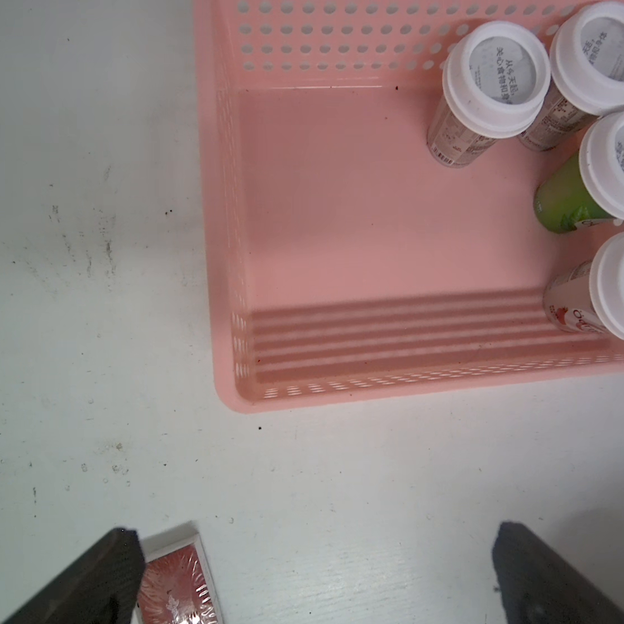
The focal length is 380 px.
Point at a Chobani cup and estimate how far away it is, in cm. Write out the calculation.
Pixel: (496, 73)
Endpoints: (442, 82), (537, 113)
Size in the image = sqrt((537 - 442)^2 + (113 - 82)^2) = 100 px
Physical size: about 6.6 cm
Depth = focal length * physical size / size in the image = 380 * 6.6 / 100 = 25.1 cm
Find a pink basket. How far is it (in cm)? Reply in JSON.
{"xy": [384, 261], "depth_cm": 31.2}
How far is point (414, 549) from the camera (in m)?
0.293
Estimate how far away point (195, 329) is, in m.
0.293
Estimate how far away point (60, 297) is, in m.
0.286
